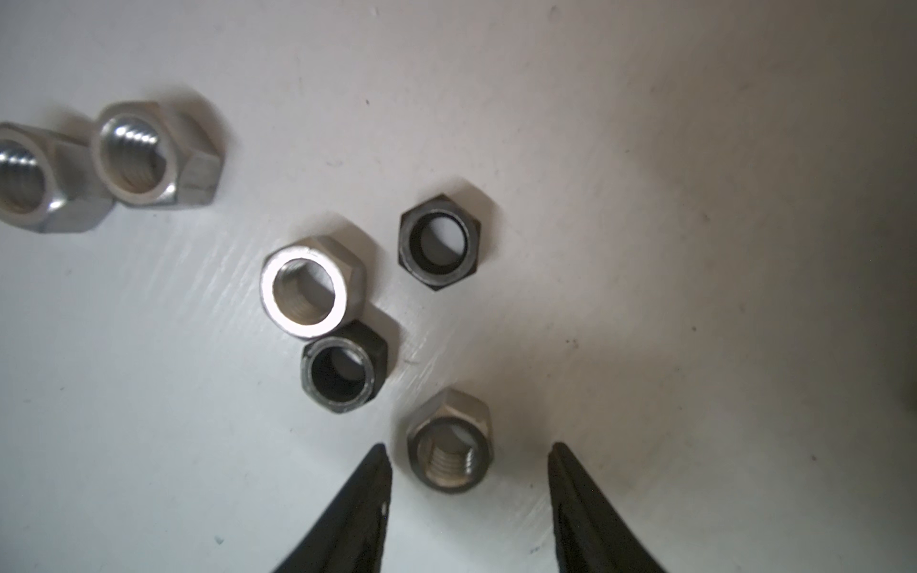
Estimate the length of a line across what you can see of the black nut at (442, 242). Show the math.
Physical span ≈ 2.0 cm
Edge pixels: (399, 238), (478, 246)
Span in the image = √((478 − 399)² + (246 − 238)²) = 79 px
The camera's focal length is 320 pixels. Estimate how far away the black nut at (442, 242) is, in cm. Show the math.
Distance from the camera = focal length × physical span / span in the image = 320 × 2.0 / 79 = 8.1 cm
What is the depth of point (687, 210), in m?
0.088
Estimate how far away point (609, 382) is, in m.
0.097
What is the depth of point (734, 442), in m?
0.098
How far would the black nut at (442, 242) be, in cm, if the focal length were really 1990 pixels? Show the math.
Distance from the camera = focal length × physical span / span in the image = 1990 × 2.0 / 79 = 50.4 cm
